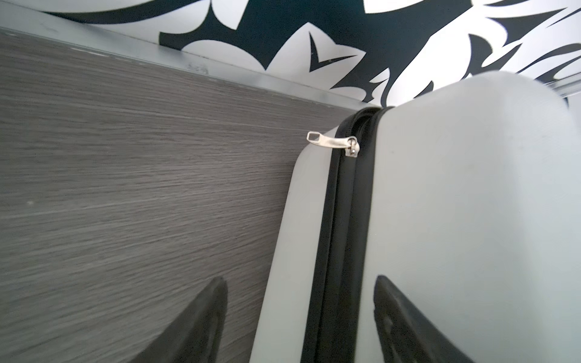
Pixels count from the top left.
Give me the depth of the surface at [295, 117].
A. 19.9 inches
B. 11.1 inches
B
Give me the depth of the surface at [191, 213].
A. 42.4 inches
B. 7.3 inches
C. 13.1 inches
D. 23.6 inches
B
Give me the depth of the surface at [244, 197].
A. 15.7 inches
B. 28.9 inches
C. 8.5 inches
C
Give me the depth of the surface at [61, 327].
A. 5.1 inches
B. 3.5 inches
A
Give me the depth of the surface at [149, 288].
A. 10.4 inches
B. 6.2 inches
B
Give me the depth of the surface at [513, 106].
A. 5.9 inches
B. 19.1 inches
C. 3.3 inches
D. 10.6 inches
C
